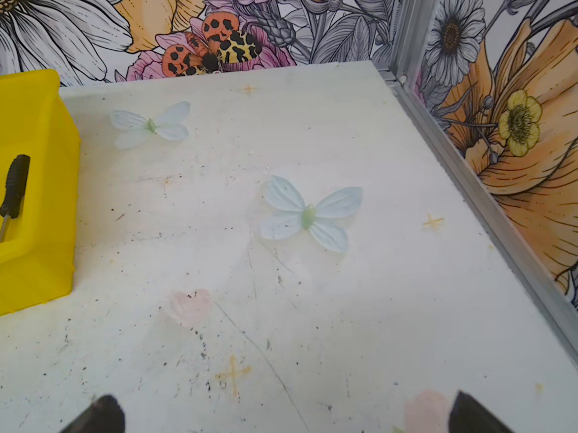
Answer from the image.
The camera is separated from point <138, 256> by 30cm.
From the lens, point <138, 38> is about 48cm away.
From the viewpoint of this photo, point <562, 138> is 32cm away.
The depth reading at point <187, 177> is 36cm.
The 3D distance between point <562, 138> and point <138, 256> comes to 41cm.
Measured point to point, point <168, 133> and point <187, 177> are 8cm apart.
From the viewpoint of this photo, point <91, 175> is 36cm away.
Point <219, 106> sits 44cm from the camera.
